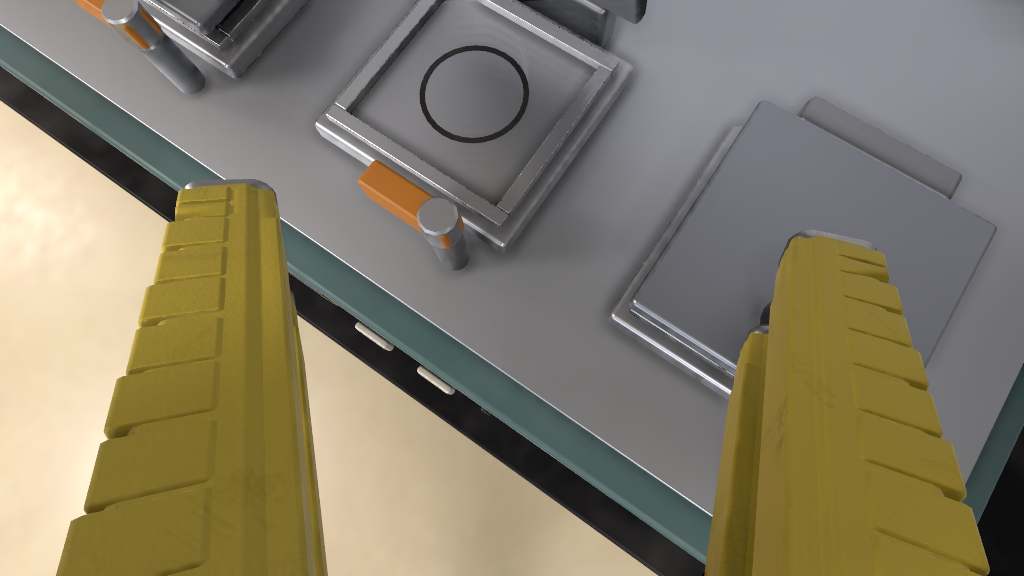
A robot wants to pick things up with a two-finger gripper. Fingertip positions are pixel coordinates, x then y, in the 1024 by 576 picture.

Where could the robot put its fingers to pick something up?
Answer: [[395, 251], [446, 191]]

